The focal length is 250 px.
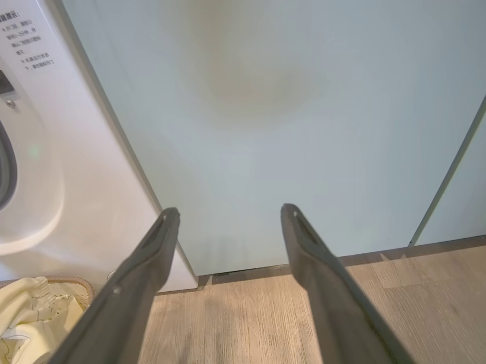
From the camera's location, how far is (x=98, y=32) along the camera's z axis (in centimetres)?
19.7

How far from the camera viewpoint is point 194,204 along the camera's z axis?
0.345 meters

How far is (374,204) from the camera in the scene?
0.389 metres

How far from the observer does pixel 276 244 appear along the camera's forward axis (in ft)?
1.423

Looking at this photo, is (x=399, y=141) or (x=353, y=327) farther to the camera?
(x=399, y=141)

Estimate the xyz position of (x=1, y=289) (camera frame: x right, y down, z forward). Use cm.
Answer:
(-47.0, 21.1, 43.4)

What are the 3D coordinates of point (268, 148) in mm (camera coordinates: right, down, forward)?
(31, -40, 296)

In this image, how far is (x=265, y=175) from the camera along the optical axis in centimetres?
32.5

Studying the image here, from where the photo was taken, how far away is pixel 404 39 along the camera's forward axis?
232mm

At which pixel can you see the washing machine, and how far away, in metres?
(59, 151), 0.267 metres

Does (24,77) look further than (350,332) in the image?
Yes

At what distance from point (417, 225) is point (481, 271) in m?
0.234

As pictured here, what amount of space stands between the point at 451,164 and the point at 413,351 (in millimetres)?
334

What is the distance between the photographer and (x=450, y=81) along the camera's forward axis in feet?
0.872

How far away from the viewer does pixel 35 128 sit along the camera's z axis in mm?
264

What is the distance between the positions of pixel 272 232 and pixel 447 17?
1.086 ft

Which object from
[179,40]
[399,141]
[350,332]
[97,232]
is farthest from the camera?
[97,232]

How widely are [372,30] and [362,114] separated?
8.6cm
